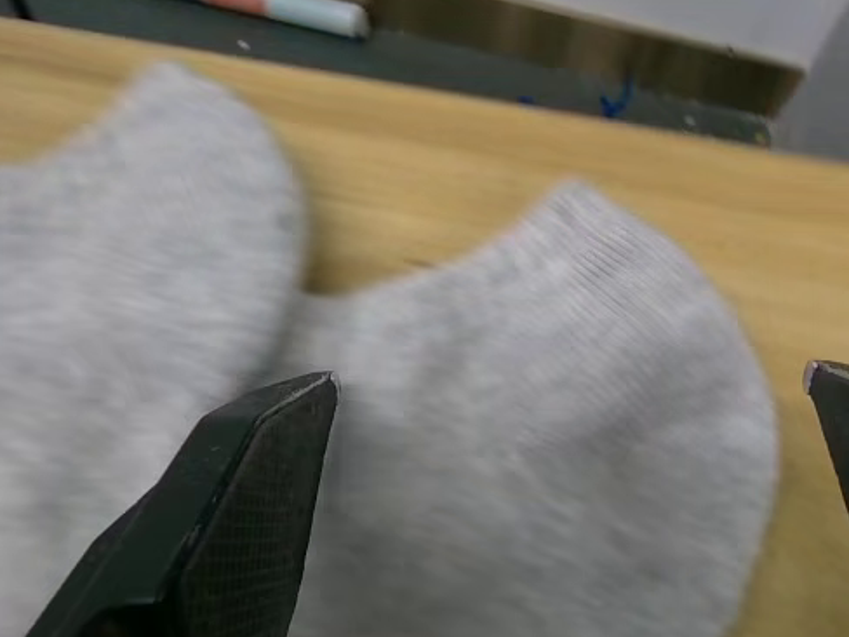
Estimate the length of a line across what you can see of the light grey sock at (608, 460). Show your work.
Actual size ≈ 6.7 cm
Edges: (331, 460), (775, 460)
Size in pixels = 775 − 331 = 444 px
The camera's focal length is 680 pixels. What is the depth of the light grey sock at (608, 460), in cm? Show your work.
Depth = focal length × actual size / size in pixels = 680 × 6.7 / 444 = 10.3 cm
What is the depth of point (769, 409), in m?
0.108
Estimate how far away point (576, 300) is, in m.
0.112
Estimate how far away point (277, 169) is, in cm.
11.7
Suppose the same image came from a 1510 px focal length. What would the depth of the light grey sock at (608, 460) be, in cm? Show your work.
Depth = focal length × actual size / size in pixels = 1510 × 6.7 / 444 = 22.8 cm
